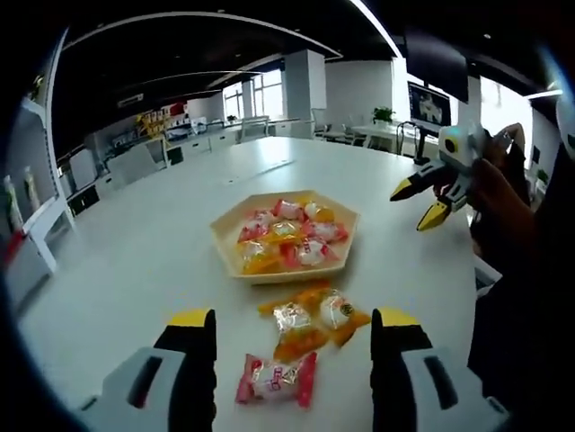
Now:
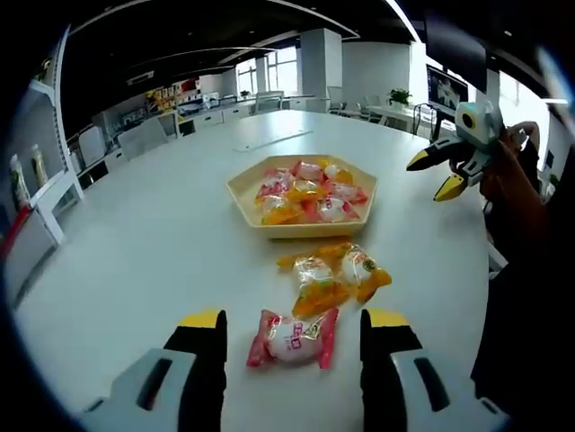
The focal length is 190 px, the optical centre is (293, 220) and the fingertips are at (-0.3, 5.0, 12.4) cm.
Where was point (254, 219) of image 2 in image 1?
[236, 264]
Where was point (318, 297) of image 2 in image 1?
[297, 343]
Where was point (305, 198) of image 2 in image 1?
[284, 242]
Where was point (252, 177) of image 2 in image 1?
[233, 218]
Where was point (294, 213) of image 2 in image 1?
[274, 259]
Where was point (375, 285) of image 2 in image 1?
[354, 327]
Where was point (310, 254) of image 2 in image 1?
[288, 301]
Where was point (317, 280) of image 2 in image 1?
[295, 327]
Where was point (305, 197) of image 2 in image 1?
[285, 242]
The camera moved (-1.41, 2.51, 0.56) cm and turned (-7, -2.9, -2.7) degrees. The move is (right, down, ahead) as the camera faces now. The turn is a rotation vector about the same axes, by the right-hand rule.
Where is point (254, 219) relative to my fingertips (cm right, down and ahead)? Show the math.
Match in image 1: (236, 264)
Lens distortion: too large to triangulate
Estimated depth ≈ 23.0 cm
Right of the camera = (x - centre x) · depth / focal length = (254 - 293) · 23.0 / 190 = -4.7 cm
Down from the camera = (y - centre y) · depth / focal length = (219 - 220) · 23.0 / 190 = -0.1 cm
From the fingertips = (right, down, depth) - fingertips = (-4.7, -0.1, 23.0) - (-0.3, 5.0, 12.4) = (-4.4, -5.1, 10.6) cm
Between the fingers? no
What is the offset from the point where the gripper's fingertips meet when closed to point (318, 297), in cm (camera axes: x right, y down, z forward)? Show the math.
Match in image 1: (297, 343)
Lens distortion: too large to triangulate
Estimated depth ≈ 14.0 cm
Right of the camera ≈ 2.0 cm
Down from the camera ≈ 6.1 cm
From the fingertips = (right, down, depth) - fingertips = (2.0, 6.1, 14.0) - (-0.3, 5.0, 12.4) = (2.3, 1.1, 1.6) cm
Between the fingers? no
